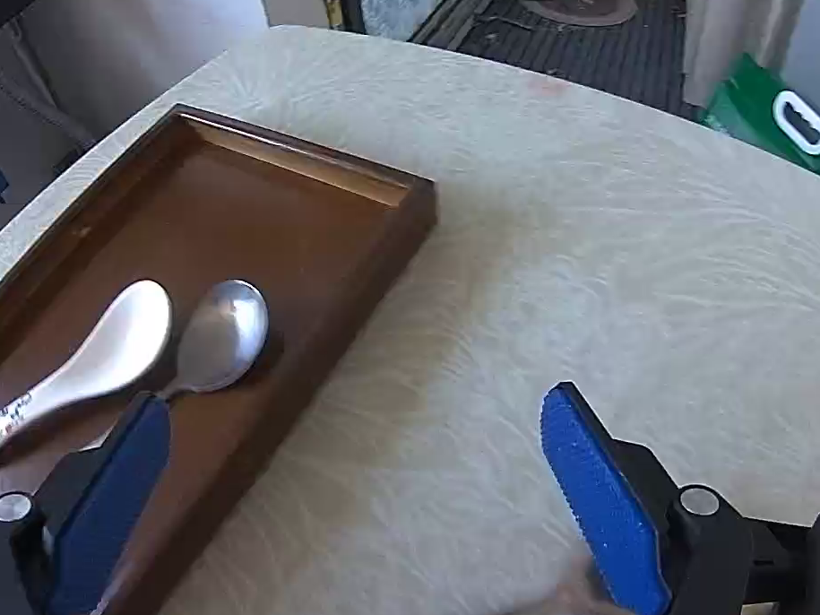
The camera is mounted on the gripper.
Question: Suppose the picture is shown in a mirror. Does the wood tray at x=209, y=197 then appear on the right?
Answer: yes

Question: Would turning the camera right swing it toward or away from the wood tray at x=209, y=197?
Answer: away from

